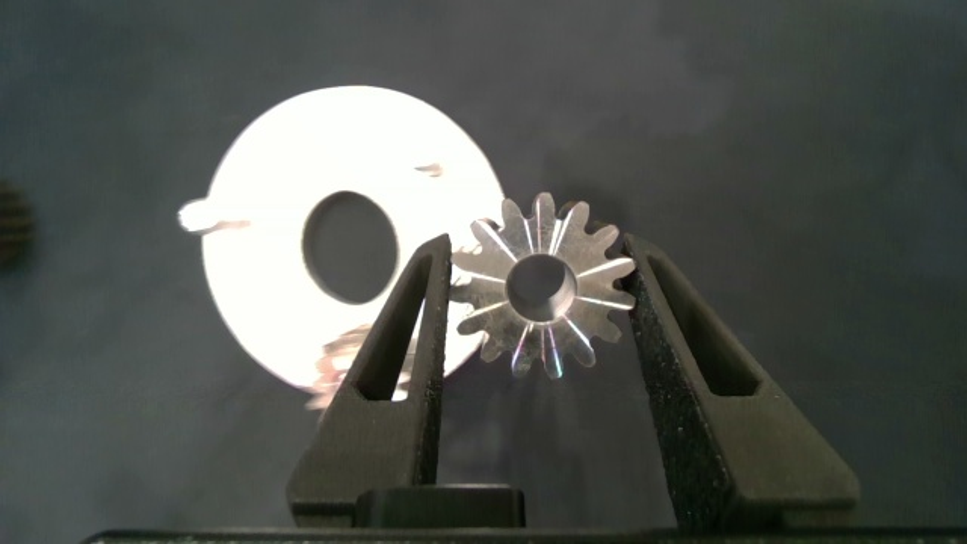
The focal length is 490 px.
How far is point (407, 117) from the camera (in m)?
0.203
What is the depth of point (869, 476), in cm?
19.9
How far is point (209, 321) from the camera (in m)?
0.235
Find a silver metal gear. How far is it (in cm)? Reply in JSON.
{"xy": [541, 330], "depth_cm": 11.0}
